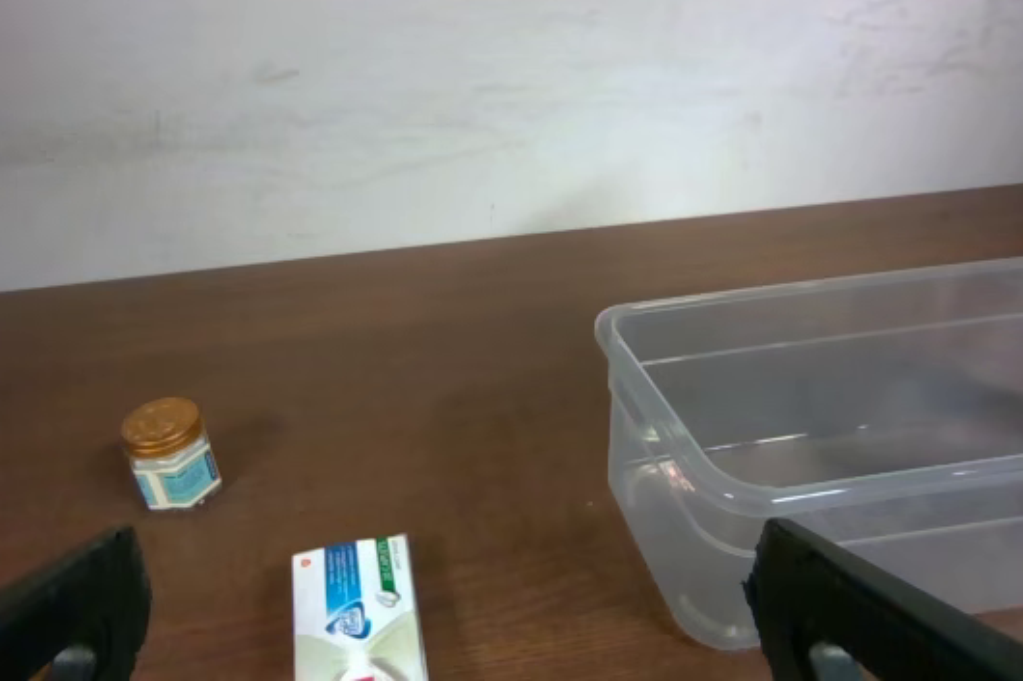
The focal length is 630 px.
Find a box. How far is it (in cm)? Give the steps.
Position in the image: (352, 585)
Edges: (293, 612), (416, 607)
Size in pixels = √((416 - 293)² + (612 - 607)²) = 123 px
Real size ≈ 4.9 cm
Depth = focal length · real size / size in pixels = 630 · 4.9 / 123 = 25.1 cm
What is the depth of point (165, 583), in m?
0.29
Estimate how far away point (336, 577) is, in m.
0.26
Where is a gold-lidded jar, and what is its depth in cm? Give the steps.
Position in the image: (168, 448)
Edges: (154, 402), (186, 507)
Size in pixels = √((186 - 154)² + (507 - 402)²) = 110 px
Real size ≈ 5.7 cm
Depth = focal length · real size / size in pixels = 630 · 5.7 / 110 = 32.6 cm
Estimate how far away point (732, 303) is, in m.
0.30
